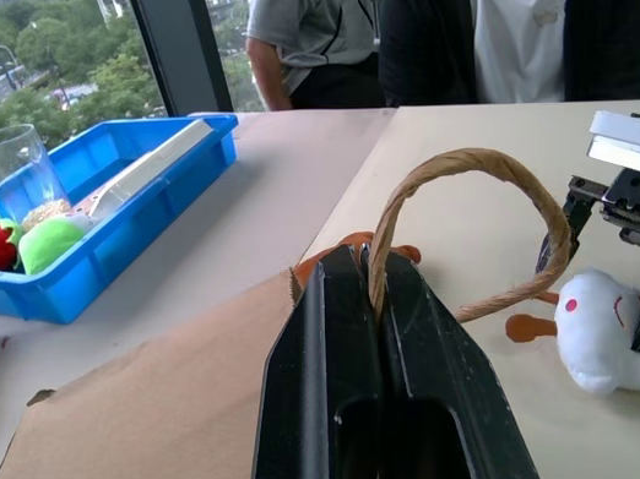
If you stretched a string from pixel (194, 264) straight to pixel (350, 3), how long would it be?
Straight line: 950 mm.
I need to know which of pixel (9, 132) and pixel (600, 341) is farther from the camera.
Pixel (9, 132) is the more distant one.
Depth to pixel (334, 224), please.
Somewhere near 460 mm.
Roughly how far is pixel (9, 132) from pixel (334, 224) in the actual scene?
They're about 351 mm apart.
